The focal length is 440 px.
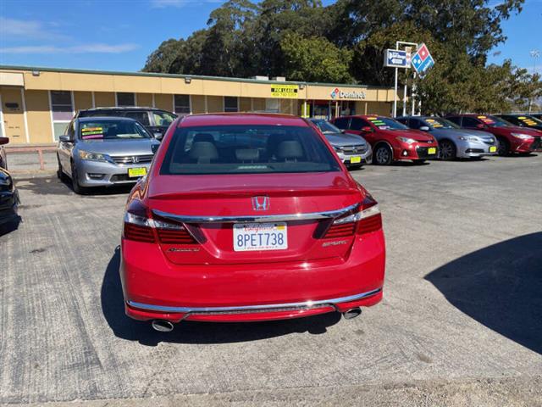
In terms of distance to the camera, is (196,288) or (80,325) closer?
(196,288)

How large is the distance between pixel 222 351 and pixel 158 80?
25823 millimetres

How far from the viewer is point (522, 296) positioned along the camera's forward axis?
3943mm

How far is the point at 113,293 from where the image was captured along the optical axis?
3.99 metres

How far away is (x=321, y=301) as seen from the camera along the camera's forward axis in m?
2.81

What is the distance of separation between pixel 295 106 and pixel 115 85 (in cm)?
1384

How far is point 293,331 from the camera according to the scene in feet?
11.0

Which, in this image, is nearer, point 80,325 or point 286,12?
point 80,325

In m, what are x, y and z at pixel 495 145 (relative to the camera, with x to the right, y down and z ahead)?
(7.49, -1.93, 14.65)

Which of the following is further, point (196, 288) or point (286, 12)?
point (286, 12)

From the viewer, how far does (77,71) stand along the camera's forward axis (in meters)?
24.3

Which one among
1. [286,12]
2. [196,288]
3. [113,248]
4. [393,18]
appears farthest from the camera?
[286,12]

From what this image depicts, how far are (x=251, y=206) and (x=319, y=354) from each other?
117 cm

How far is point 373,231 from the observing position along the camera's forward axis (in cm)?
300

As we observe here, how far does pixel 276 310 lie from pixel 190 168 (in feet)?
4.09

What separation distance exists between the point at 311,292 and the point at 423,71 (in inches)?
1060

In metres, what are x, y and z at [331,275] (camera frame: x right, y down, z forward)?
(0.38, 0.45, 2.79)

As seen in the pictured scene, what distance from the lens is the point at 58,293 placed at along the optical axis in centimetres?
400

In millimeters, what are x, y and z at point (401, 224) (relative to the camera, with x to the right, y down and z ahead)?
(1889, 300, 6348)

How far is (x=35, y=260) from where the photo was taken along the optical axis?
4.89 metres

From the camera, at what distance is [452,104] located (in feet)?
87.9

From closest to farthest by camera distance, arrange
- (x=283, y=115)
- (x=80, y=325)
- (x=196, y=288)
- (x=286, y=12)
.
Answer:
(x=196, y=288) < (x=80, y=325) < (x=283, y=115) < (x=286, y=12)

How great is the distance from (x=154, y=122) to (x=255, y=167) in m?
10.7
